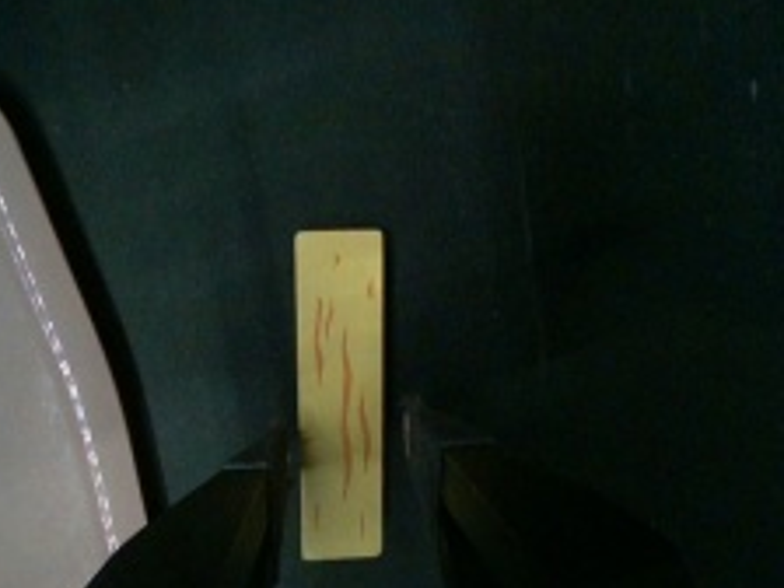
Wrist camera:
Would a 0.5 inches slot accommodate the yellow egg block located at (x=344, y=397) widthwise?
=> no
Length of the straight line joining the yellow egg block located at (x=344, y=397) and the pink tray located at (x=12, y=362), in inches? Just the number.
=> 4.2
